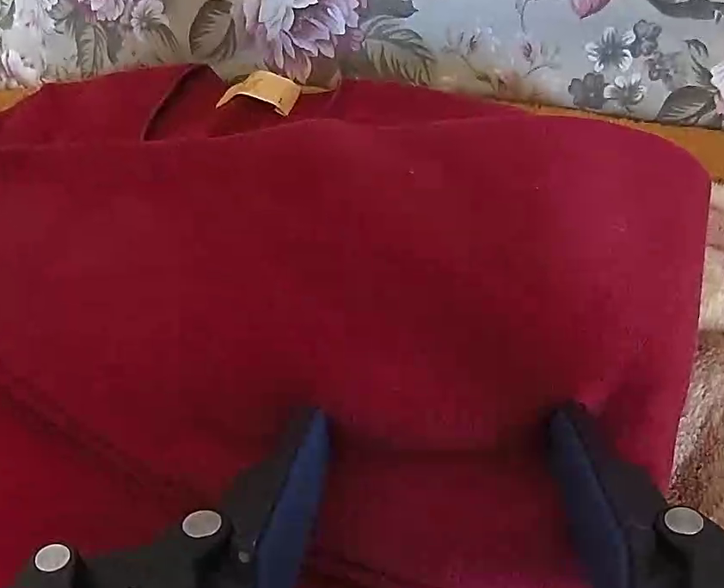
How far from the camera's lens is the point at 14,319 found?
14.7 cm

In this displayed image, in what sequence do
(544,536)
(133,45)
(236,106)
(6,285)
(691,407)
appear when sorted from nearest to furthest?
(544,536), (691,407), (6,285), (236,106), (133,45)

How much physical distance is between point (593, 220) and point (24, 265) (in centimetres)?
18.3

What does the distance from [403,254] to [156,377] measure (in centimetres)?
7.0

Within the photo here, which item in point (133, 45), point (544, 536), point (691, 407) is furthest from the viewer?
point (133, 45)

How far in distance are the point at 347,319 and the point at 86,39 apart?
330 mm

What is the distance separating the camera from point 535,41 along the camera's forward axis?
22.9cm

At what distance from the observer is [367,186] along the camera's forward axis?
14.2cm

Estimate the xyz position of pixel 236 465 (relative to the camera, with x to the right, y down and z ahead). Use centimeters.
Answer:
(-2.9, 3.9, 11.5)

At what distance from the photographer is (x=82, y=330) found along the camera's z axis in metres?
0.139

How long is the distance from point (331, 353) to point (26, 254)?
0.127m

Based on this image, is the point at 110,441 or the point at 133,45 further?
the point at 133,45

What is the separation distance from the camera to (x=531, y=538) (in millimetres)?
94

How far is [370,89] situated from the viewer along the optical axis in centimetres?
24.0

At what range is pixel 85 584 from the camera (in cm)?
6.8

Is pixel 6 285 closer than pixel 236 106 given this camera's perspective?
Yes

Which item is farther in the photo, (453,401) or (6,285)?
(6,285)

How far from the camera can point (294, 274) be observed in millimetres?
133

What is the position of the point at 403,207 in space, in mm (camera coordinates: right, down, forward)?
(10, -22, 135)

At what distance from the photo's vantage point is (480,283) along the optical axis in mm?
118

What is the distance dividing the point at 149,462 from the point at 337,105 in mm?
175

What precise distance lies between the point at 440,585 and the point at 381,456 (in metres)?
0.031

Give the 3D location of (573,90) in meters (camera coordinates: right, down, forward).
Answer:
(0.103, -0.102, 0.236)
